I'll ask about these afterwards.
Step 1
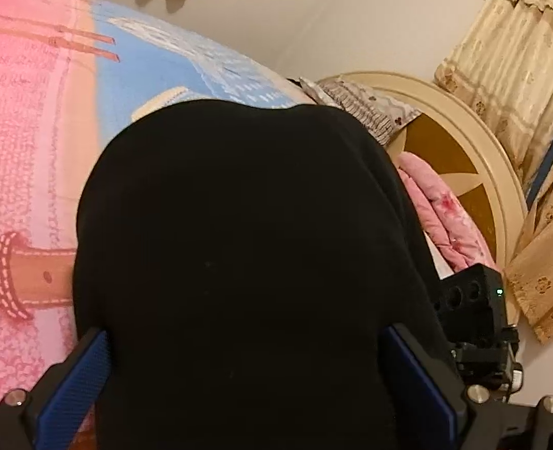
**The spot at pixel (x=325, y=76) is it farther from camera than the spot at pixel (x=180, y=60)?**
yep

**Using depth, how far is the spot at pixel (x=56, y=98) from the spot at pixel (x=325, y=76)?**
roughly 74.3 inches

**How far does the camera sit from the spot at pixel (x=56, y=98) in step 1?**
roughly 10.5 inches

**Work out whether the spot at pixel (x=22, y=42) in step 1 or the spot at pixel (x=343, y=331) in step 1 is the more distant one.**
the spot at pixel (x=22, y=42) in step 1

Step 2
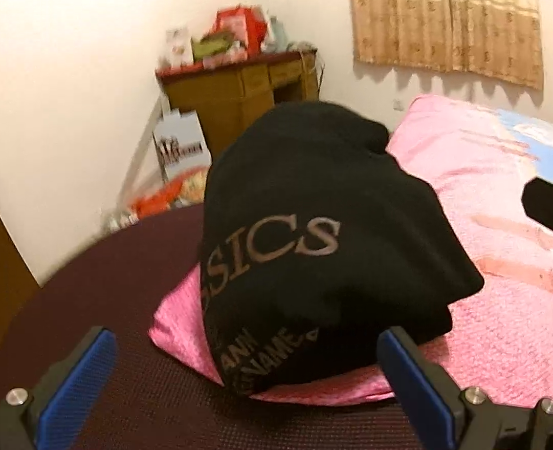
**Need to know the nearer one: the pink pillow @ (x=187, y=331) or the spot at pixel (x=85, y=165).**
the pink pillow @ (x=187, y=331)

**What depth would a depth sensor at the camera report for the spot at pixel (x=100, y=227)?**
roughly 56.6 inches

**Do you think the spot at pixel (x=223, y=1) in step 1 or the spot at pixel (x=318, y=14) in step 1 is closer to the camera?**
the spot at pixel (x=223, y=1) in step 1

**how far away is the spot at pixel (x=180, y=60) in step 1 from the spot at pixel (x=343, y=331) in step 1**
roughly 28.6 inches

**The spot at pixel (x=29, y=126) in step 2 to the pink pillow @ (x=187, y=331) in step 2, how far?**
roughly 51.0 inches

